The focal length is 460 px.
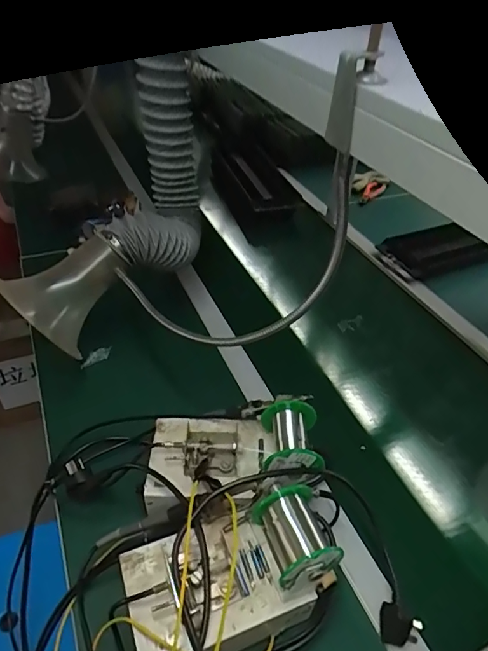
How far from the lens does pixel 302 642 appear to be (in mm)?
487

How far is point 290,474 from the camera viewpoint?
1.684ft

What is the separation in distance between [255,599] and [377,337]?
0.578 metres

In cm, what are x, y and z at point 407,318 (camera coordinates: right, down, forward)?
(32.4, -1.3, 91.0)

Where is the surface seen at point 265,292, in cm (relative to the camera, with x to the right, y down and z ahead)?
(5.2, -7.9, 109.3)

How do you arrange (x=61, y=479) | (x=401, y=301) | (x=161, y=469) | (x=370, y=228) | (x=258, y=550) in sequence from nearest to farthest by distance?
(x=258, y=550) → (x=161, y=469) → (x=61, y=479) → (x=401, y=301) → (x=370, y=228)

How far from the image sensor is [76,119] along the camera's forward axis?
1.862 meters

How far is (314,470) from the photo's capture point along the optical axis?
1.718 feet

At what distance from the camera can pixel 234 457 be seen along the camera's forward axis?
1.866ft

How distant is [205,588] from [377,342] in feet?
1.936

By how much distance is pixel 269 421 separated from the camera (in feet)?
1.910

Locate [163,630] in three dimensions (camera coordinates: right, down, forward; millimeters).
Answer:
(-77, 293, 442)

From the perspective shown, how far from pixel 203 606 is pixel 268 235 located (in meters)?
0.962

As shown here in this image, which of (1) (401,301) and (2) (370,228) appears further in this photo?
(2) (370,228)

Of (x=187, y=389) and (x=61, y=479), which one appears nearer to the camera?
(x=61, y=479)

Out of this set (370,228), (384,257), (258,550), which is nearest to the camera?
(258,550)

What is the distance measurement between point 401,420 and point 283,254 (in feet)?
1.852

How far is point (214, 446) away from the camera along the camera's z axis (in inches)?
22.92

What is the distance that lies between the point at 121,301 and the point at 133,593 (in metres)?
0.457

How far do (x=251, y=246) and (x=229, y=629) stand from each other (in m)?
0.994

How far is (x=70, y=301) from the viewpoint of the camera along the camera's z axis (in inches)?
28.29

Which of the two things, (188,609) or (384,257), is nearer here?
(188,609)

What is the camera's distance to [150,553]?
0.490m
